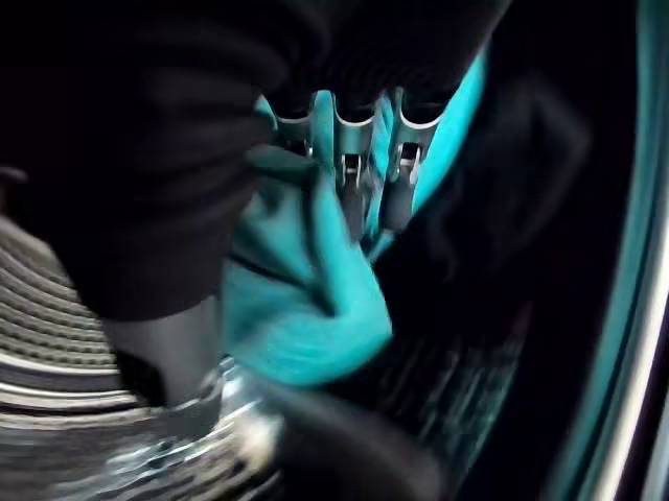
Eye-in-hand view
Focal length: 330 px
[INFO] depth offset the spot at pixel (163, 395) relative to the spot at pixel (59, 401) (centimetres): -5.2
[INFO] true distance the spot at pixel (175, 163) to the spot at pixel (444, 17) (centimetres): 4.7
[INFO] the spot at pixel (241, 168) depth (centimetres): 6.1
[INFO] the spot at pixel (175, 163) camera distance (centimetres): 4.6
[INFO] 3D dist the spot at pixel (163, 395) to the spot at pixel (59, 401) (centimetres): 8.5
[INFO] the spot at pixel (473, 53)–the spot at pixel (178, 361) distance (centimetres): 9.3
